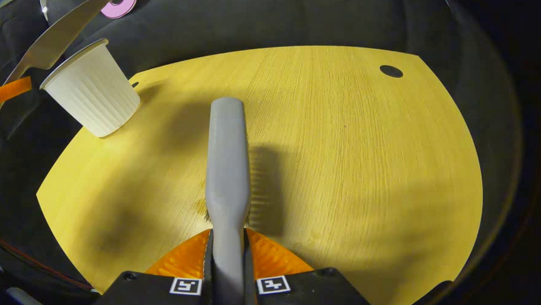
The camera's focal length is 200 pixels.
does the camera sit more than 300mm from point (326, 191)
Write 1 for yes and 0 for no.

0

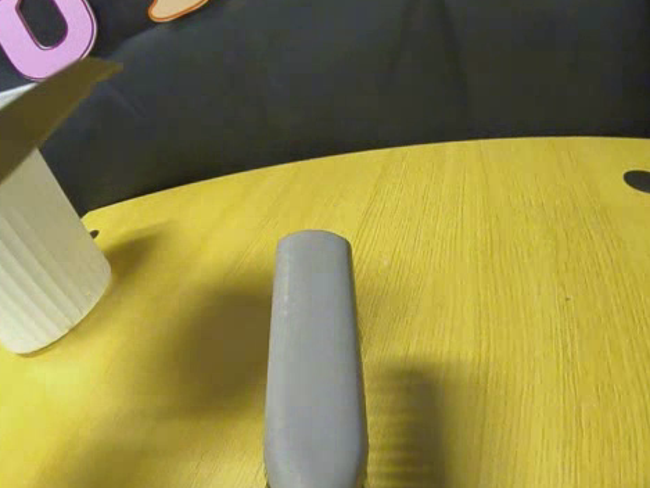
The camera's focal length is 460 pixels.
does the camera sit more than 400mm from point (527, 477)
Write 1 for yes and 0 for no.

0

